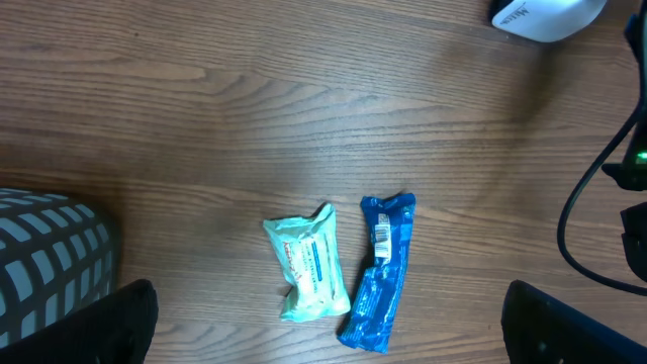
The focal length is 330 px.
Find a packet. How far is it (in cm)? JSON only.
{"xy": [301, 236], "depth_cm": 34.9}
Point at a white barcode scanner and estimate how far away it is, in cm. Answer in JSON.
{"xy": [542, 20], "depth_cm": 34.2}
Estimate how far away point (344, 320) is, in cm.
39.9
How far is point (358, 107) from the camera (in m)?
0.368
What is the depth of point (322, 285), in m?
0.353
